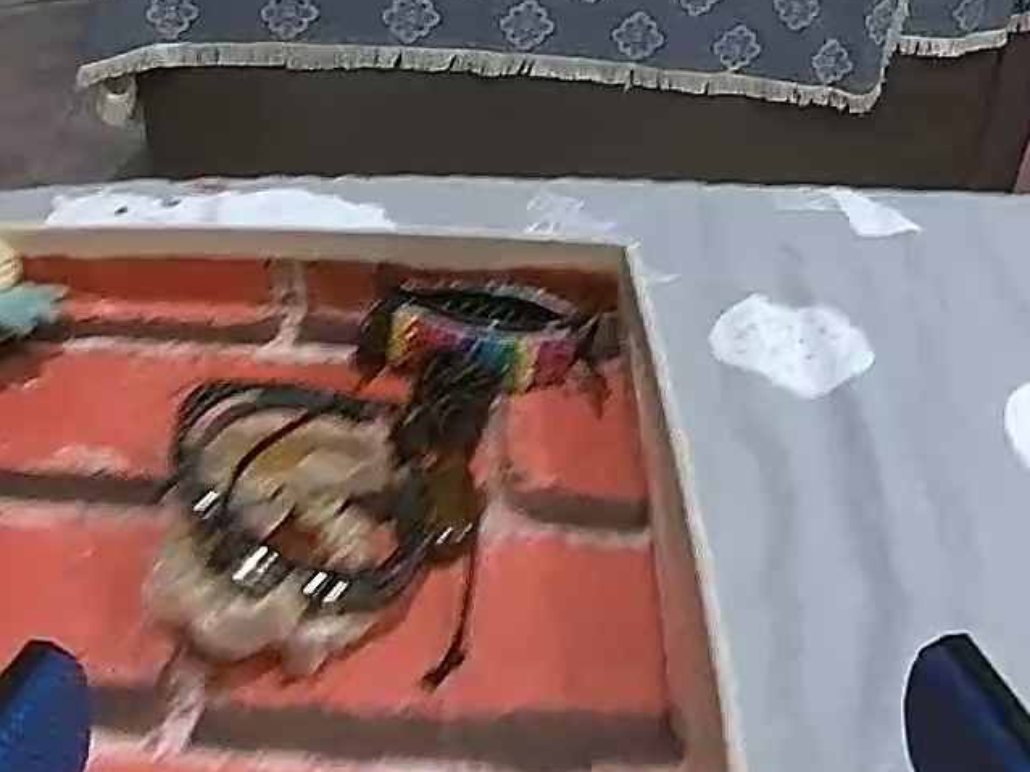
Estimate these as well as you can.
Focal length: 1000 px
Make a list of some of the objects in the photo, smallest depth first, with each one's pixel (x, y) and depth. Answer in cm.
- black braided bracelet: [252, 561], 22.5 cm
- colorful woven bracelet: [527, 339], 31.6 cm

